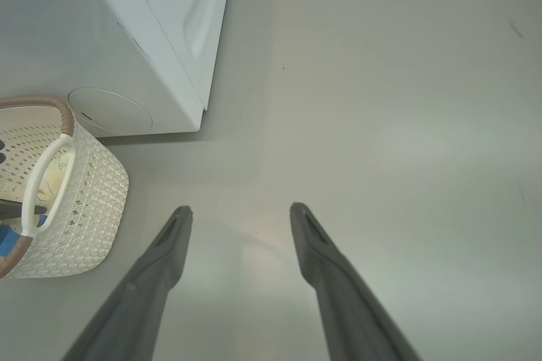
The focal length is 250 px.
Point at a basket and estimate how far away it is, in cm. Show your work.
Position in the image: (62, 248)
Endpoints: (11, 277), (54, 98)
Size in pixels = √((54 − 11)² + (277 − 98)²) = 184 px
Real size ≈ 20.3 cm
Distance = focal length × real size / size in pixels = 250 × 20.3 / 184 = 27.6 cm
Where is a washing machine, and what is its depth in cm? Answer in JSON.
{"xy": [115, 55], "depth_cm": 24.4}
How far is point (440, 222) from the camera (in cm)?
28.0
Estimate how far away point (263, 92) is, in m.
0.405
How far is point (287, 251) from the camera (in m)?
0.305
